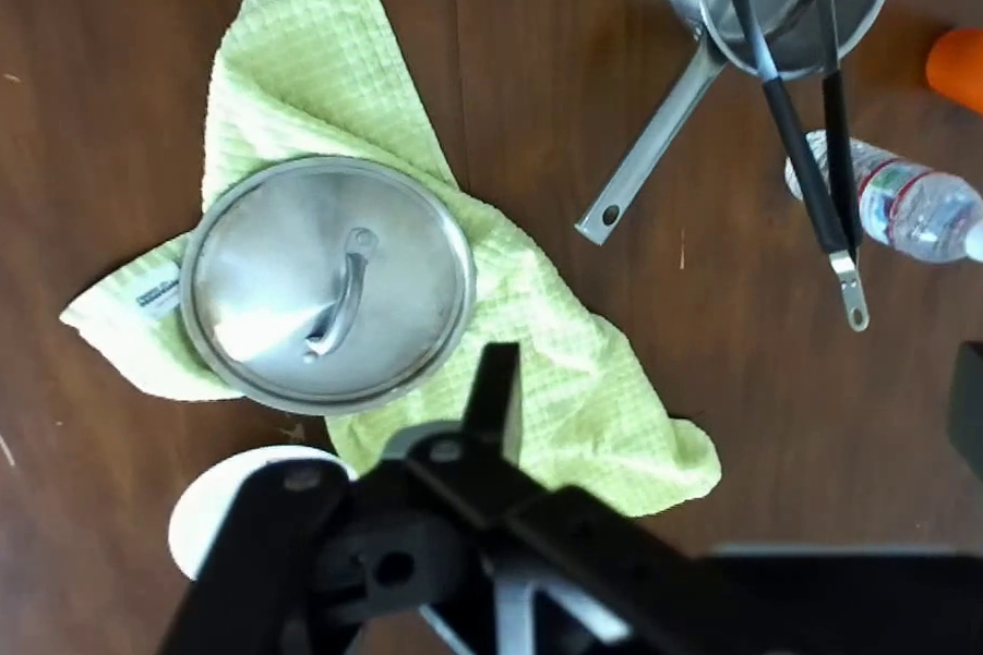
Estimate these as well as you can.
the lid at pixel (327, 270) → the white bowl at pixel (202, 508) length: 7.9 inches
